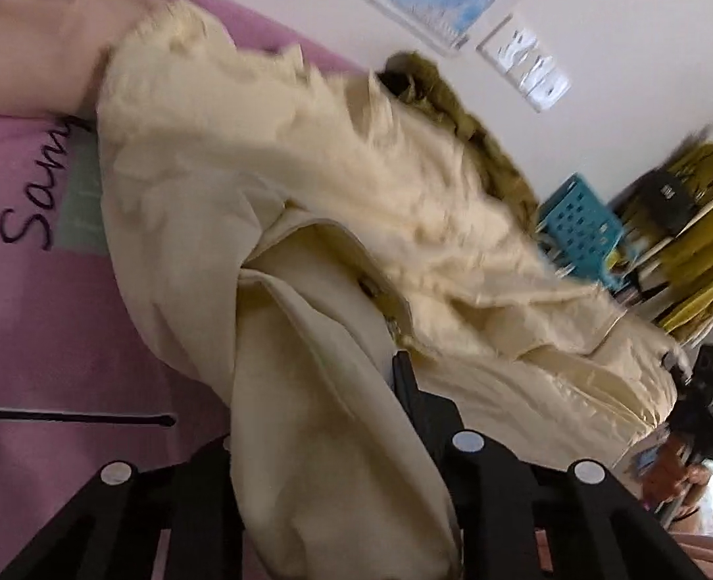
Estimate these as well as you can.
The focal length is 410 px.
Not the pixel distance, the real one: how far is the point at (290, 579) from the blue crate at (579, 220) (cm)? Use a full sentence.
Between the point at (290, 579) and the blue crate at (579, 220), the distance is 111.1 cm.

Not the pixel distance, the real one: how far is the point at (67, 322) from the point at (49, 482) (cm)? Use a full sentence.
Between the point at (67, 322) and the point at (49, 482), the distance is 7.6 cm.

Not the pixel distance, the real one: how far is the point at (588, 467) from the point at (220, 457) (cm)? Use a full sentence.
Between the point at (588, 467) and the point at (220, 457), the distance is 8.0 cm.

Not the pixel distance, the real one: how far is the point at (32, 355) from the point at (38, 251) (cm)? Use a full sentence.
Between the point at (32, 355) and the point at (38, 251), the distance is 5.6 cm.

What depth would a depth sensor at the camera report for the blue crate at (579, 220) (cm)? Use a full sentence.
The z-distance from the camera to the blue crate at (579, 220) is 96.1 cm.

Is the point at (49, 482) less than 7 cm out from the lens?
no

